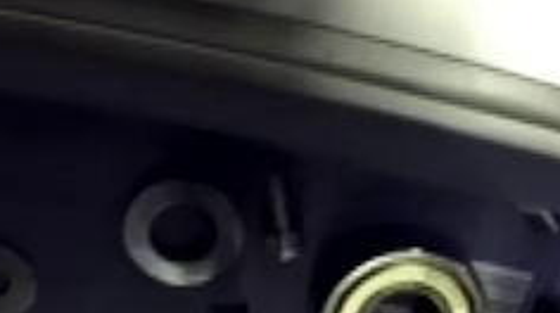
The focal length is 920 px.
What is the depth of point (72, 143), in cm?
17.3
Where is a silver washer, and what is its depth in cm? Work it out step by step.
Pixel: (174, 193)
Opposite edges: (124, 233), (243, 233)
Apparent size = 243 - 124 = 119 px
Actual size ≈ 2.3 cm
Distance = focal length · actual size / apparent size = 920 · 2.3 / 119 = 17.8 cm
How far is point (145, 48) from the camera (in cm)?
17.1
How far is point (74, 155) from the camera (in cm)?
17.4
